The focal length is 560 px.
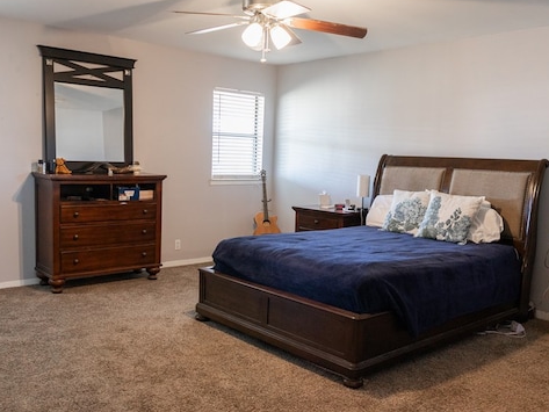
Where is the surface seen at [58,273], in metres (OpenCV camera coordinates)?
(-1.89, 0.59, 4.84)

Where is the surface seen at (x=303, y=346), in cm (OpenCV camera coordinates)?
(18, 86, 341)

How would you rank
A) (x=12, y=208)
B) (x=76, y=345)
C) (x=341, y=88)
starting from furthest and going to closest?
(x=341, y=88) → (x=12, y=208) → (x=76, y=345)

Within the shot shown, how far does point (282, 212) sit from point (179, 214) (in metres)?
1.42

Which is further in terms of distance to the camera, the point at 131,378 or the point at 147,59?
the point at 147,59

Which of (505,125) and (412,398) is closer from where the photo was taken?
(412,398)

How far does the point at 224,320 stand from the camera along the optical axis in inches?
158

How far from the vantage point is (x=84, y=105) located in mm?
5366

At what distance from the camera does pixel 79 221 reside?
194 inches

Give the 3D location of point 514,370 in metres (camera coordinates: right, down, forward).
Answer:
(1.49, 1.02, 3.45)

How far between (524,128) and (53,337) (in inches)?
159

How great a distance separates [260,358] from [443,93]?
125 inches

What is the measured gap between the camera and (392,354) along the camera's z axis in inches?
131

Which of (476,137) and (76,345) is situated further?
(476,137)

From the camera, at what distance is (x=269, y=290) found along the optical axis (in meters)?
3.67

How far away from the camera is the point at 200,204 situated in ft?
21.2

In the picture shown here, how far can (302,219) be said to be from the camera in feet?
19.6

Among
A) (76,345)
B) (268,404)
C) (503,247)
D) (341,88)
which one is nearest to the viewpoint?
(268,404)

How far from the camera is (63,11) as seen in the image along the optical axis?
4.56 meters

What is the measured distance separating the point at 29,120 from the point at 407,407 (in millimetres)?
4111

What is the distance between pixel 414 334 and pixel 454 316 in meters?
0.49

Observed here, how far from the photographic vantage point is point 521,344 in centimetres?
397

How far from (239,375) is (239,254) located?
986 millimetres
